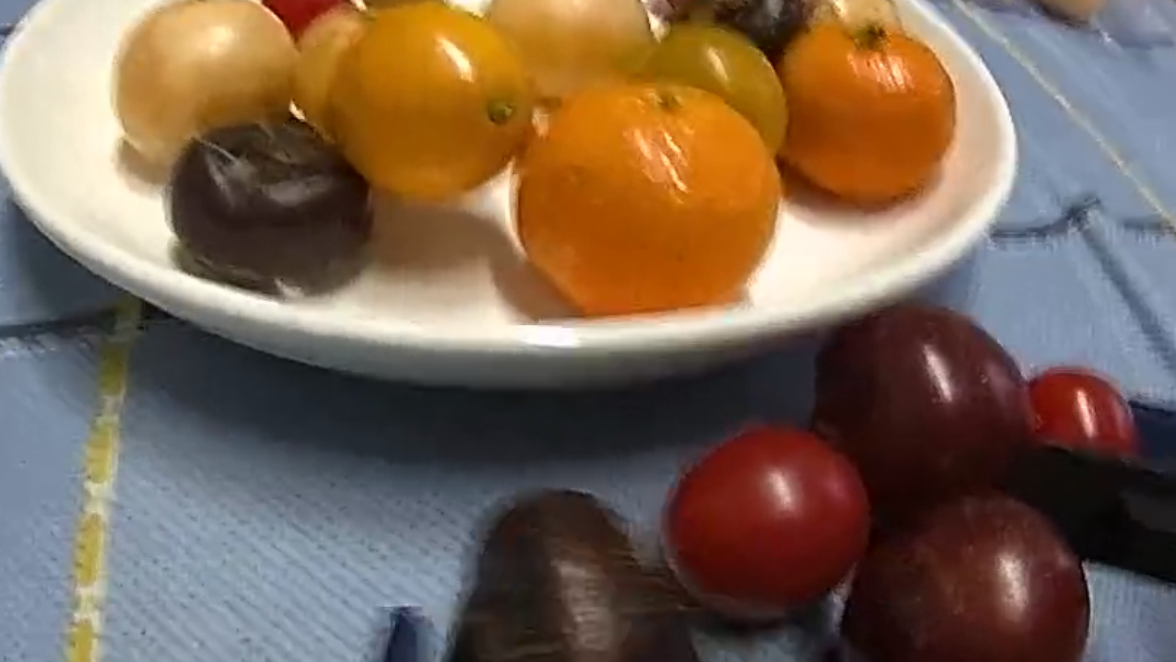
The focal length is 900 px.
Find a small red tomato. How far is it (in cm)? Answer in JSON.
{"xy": [768, 517], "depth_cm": 12.1}
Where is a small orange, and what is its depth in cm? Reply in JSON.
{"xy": [648, 202], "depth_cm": 14.3}
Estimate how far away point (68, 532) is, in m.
0.140
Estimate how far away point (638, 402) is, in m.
0.169
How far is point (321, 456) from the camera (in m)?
0.156
